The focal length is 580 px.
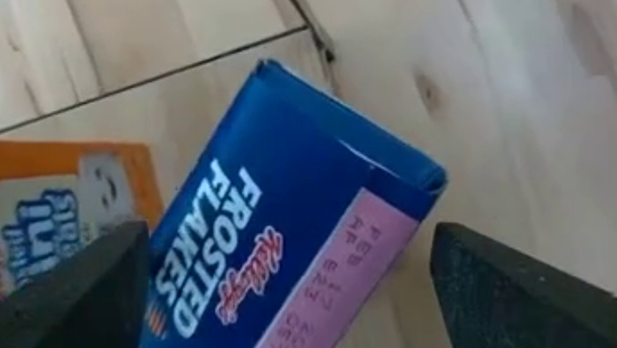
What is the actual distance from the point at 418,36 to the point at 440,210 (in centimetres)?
7.8

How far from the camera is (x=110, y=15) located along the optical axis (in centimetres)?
28.3

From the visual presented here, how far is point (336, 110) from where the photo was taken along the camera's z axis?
4.06 inches

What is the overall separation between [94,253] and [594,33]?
23.7 centimetres

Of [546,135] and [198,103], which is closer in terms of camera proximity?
[198,103]

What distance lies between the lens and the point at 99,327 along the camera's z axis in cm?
7.7

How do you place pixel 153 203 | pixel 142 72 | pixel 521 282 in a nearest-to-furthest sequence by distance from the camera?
1. pixel 521 282
2. pixel 153 203
3. pixel 142 72

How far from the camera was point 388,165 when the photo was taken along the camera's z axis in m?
0.101

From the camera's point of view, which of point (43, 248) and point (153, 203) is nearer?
point (43, 248)

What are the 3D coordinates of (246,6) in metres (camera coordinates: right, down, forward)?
(-0.030, -0.080, 0.273)

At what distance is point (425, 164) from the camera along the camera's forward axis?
0.340 ft

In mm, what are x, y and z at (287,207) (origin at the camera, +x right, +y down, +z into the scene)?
(-4, 6, 103)

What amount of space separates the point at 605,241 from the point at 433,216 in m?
0.069

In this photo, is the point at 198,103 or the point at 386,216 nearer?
the point at 386,216

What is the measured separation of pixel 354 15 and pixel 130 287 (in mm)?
204

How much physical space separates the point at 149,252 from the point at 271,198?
0.025 meters

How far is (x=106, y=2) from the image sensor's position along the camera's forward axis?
0.283 m

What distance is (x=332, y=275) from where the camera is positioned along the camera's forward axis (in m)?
0.103

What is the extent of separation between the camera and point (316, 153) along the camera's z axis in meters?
0.102

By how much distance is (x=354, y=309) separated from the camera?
10.5 centimetres

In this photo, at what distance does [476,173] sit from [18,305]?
0.223m

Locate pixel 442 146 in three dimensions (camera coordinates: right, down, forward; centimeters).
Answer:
(5.8, -1.3, 26.4)

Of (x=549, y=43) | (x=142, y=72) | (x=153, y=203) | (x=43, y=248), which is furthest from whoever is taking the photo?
(x=142, y=72)
